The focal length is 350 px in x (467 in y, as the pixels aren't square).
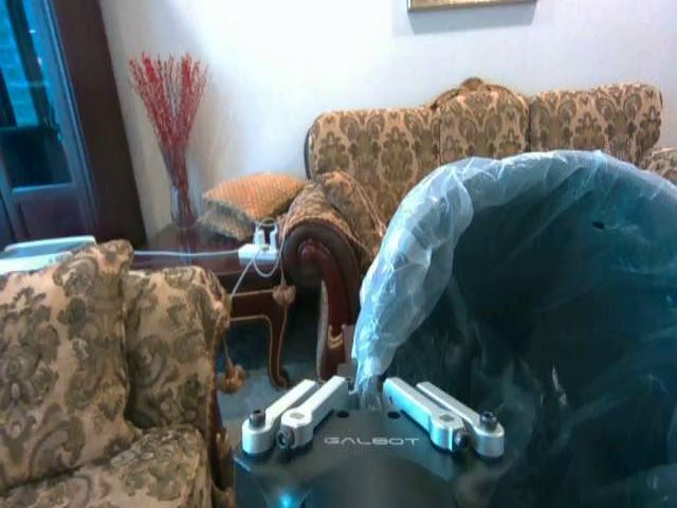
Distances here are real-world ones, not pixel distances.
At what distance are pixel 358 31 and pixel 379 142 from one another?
1.889 ft

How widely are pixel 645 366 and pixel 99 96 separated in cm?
243.6

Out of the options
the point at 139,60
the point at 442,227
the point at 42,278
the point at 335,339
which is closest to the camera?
the point at 442,227

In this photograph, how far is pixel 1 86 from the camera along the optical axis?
68.29 inches

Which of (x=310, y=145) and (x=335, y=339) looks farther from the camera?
(x=310, y=145)

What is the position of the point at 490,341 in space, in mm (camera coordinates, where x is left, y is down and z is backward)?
(-121, 52, -281)

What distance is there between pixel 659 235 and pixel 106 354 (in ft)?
3.249

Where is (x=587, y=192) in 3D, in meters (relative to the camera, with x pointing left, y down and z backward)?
(-0.153, -0.030, -0.213)

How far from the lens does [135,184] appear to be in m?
2.228

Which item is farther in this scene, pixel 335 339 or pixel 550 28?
pixel 550 28

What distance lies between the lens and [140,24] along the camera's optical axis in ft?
6.657

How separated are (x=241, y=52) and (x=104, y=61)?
779 millimetres

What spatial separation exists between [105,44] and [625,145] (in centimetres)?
303.9

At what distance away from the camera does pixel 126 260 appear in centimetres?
89.3

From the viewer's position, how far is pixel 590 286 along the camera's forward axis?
9.52 inches

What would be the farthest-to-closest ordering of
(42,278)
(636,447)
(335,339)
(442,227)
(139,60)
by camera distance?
1. (139,60)
2. (335,339)
3. (42,278)
4. (636,447)
5. (442,227)

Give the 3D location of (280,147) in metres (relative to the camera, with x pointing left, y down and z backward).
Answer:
(0.399, -0.526, -2.214)

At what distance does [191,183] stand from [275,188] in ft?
2.349

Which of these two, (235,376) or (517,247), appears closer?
(517,247)

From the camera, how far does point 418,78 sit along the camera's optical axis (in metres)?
2.167

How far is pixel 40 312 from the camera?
793mm

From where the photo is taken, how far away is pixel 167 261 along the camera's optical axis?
1.632 metres

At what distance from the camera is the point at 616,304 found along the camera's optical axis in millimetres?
234
